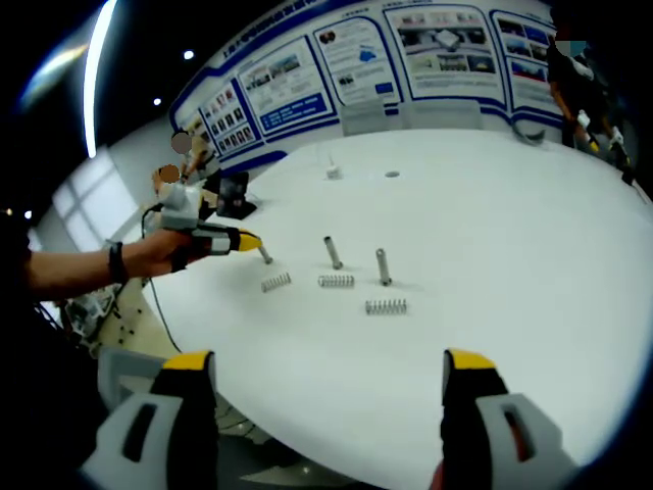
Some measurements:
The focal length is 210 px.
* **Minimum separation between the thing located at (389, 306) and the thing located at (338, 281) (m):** 0.05
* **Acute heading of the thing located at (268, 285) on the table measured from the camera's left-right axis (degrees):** 13
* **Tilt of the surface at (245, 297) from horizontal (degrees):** 0
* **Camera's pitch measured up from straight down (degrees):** 53
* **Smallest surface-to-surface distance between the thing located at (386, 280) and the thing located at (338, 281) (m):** 0.04
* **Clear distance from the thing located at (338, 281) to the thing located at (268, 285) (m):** 0.06
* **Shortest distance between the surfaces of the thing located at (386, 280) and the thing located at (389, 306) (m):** 0.03
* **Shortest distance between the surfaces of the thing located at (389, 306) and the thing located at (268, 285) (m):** 0.14
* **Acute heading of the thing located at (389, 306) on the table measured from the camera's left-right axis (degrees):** 11
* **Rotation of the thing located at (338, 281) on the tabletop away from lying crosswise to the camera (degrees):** 12
